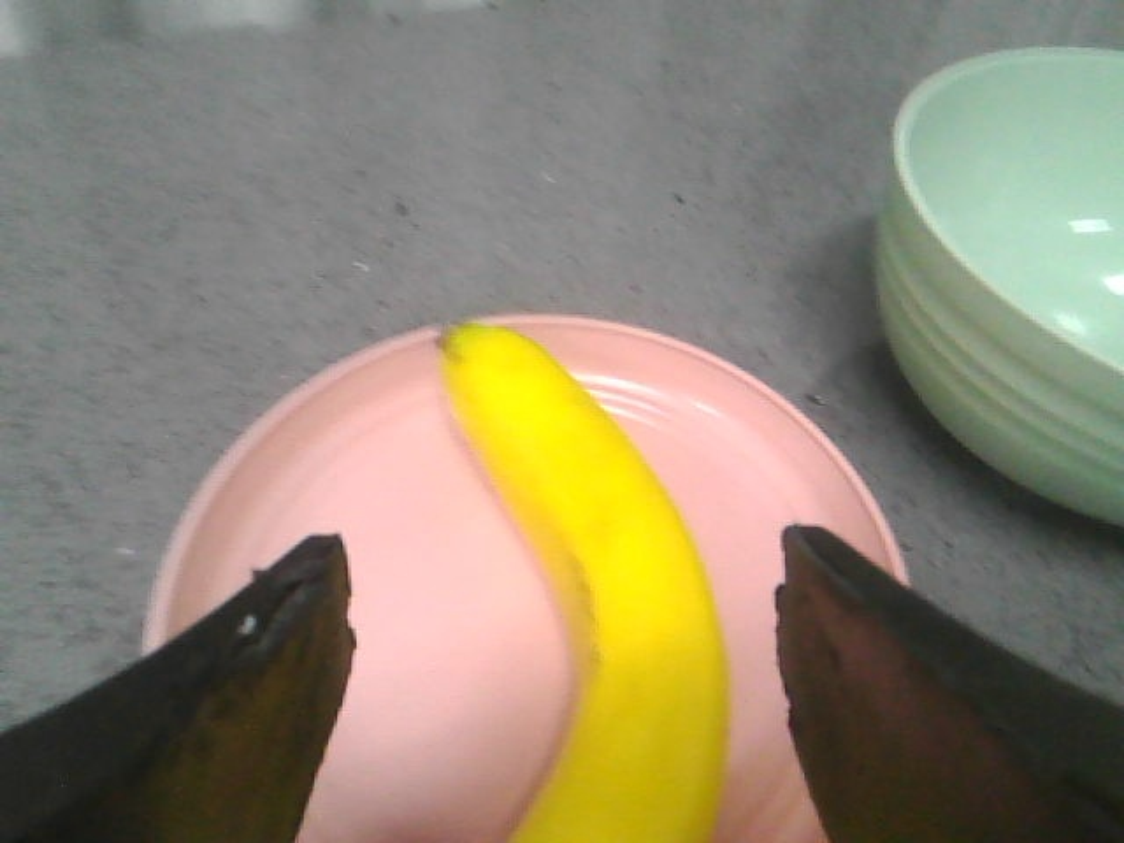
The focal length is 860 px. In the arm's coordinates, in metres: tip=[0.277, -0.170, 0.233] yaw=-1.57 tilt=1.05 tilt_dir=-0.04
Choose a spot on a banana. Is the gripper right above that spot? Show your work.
Banana: at (634, 777)
Where the gripper would land: (511, 811)
Error right in the picture ≈ 0.025 m
Error up in the picture ≈ 0.005 m
Picture right, in the arm's axes = (cos(yaw), sin(yaw)) = (cos(-1.57), sin(-1.57)) = (0.001, -1.000)
Picture up, in the arm's axes = (-sin(yaw), cos(yaw)) = (1.000, 0.001)
Move = error right * picture right + error up * picture up = 0.025 * (0.001, -1.000) + 0.005 * (1.000, 0.001) = (0.005, -0.025) m
Target = tip + move = (0.277, -0.170) + (0.005, -0.025) = (0.282, -0.195) m
Length of the move = sqrt(0.005^2 + (-0.025)^2) = 0.025 m
Lined up (within 0.02 m)? 0.025 >= 0.02, so no
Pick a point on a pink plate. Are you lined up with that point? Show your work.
Pink plate: at (459, 692)
Where the gripper would land: (511, 811)
Error right in the picture ≈ -0.013 m
Error up in the picture ≈ 0.037 m
Picture right, in the arm's axes = (cos(yaw), sin(yaw)) = (cos(-1.57), sin(-1.57)) = (0.001, -1.000)
Picture up, in the arm's axes = (-sin(yaw), cos(yaw)) = (1.000, 0.001)
Move = error right * picture right + error up * picture up = -0.013 * (0.001, -1.000) + 0.037 * (1.000, 0.001) = (0.037, 0.013) m
Target = tip + move = (0.277, -0.170) + (0.037, 0.013) = (0.314, -0.157) m
Length of the move = sqrt(0.037^2 + 0.013^2) = 0.039 m
Lined up (within 0.02 m)? 0.039 >= 0.02, so no
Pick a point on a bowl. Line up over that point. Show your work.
Bowl: at (1001, 220)
Where the gripper would land: (511, 811)
Error right in the picture ≈ 0.190 m
Error up in the picture ≈ 0.233 m
Picture right, in the arm's axes = (cos(yaw), sin(yaw)) = (cos(-1.57), sin(-1.57)) = (0.001, -1.000)
Picture up, in the arm's axes = (-sin(yaw), cos(yaw)) = (1.000, 0.001)
Move = error right * picture right + error up * picture up = 0.190 * (0.001, -1.000) + 0.233 * (1.000, 0.001) = (0.233, -0.190) m
Target = tip + move = (0.277, -0.170) + (0.233, -0.190) = (0.510, -0.360) m
Length of the move = sqrt(0.233^2 + (-0.190)^2) = 0.301 m
Already lined up (within 0.02 m)? 0.301 >= 0.02, so no
